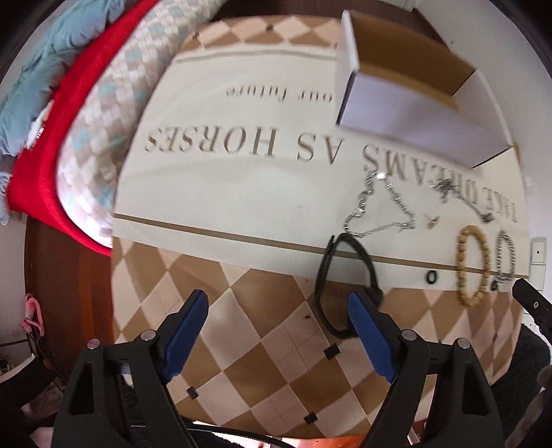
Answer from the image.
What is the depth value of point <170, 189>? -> 17.8 cm.
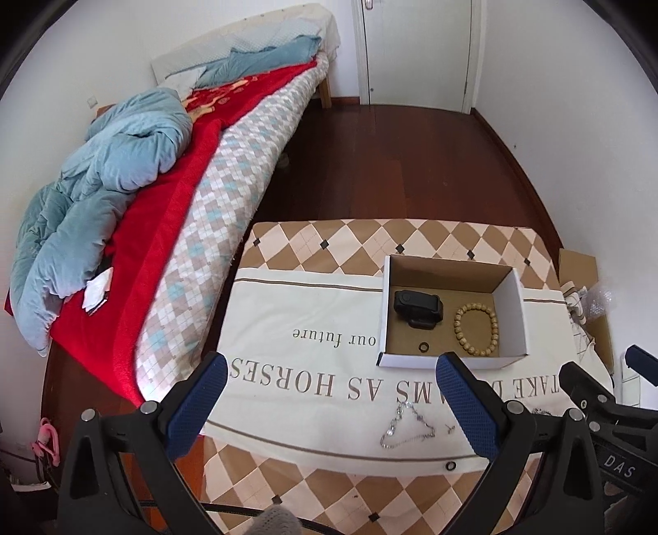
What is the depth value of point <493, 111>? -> 122.2 cm.
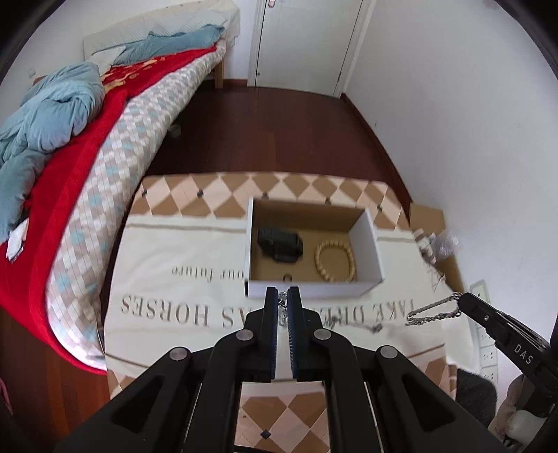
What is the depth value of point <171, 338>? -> 24.2 cm.
